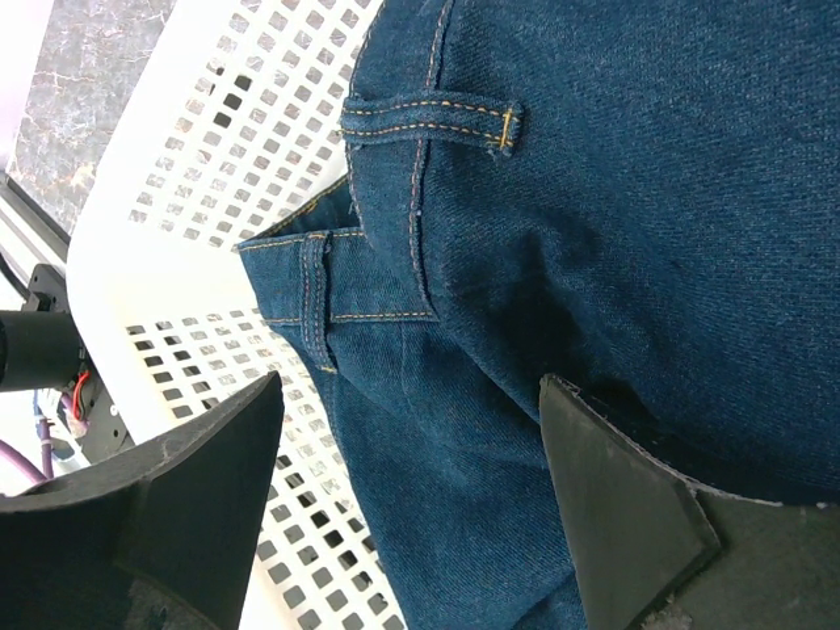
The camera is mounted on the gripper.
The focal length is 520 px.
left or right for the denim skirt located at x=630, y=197 Right
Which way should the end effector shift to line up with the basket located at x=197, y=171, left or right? Left
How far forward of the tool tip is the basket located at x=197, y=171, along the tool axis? About 13.9 centimeters
